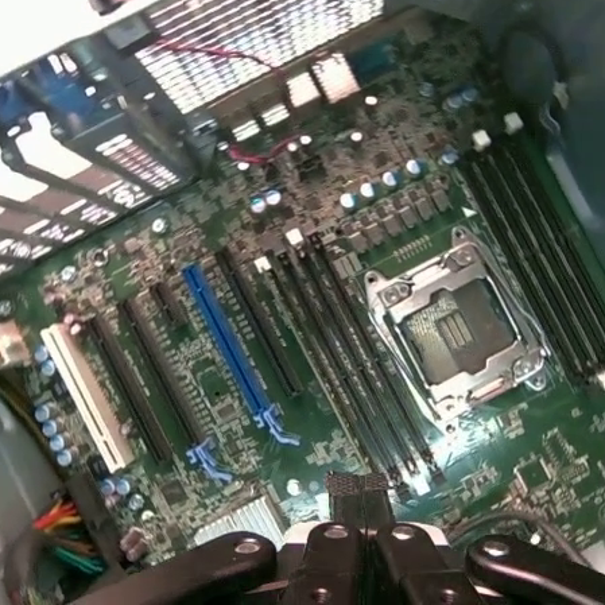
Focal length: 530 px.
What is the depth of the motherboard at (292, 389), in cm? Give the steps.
Physical span ≈ 30.4 cm
Endpoints: (102, 487), (585, 240)
Span in pixels = √((585 - 102)² + (487 - 240)²) = 542 px
Distance from the camera = focal length · physical span / span in pixels = 530 · 30.4 / 542 = 29.7 cm
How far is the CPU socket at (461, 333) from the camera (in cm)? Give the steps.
Physical span ≈ 8.4 cm
Endpoints: (422, 263), (495, 395)
Span in pixels = √((495 - 422)² + (395 - 263)²) = 151 px
Distance from the camera = focal length · physical span / span in pixels = 530 · 8.4 / 151 = 29.5 cm
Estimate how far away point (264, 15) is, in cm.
21.5
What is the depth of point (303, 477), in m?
0.297
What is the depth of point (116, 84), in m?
0.198
